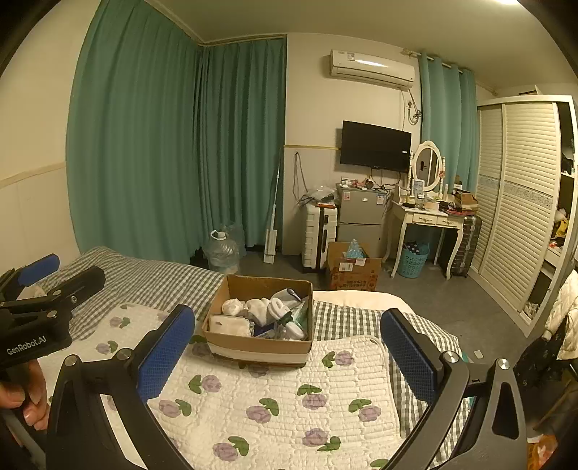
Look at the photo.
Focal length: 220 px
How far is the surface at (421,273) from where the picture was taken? 80.2in
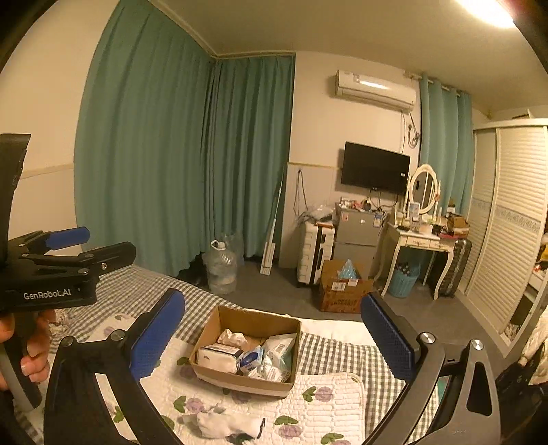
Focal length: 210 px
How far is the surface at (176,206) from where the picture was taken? 71.0in
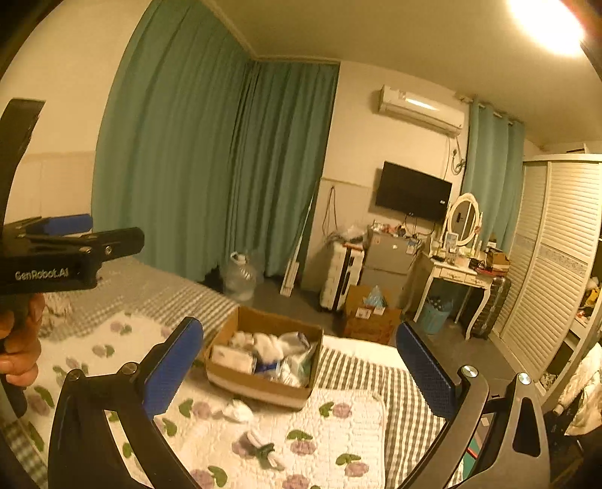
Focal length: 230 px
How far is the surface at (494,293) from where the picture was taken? 63.1in
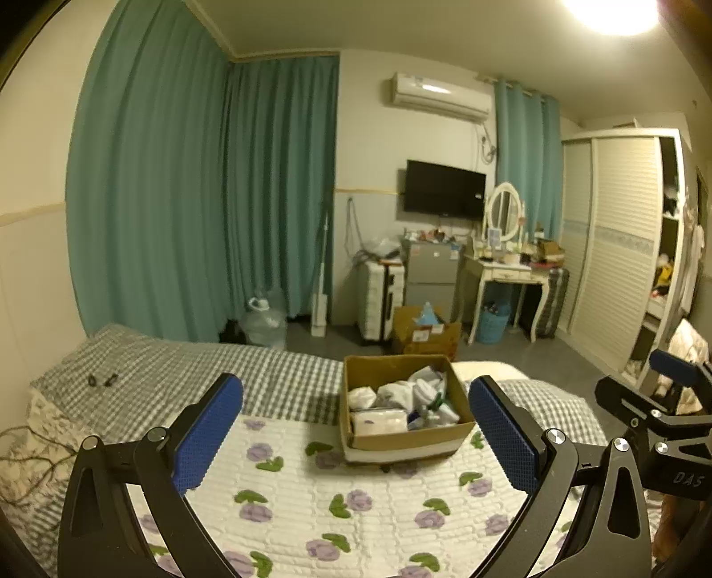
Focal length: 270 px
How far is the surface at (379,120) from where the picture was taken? 74.4in
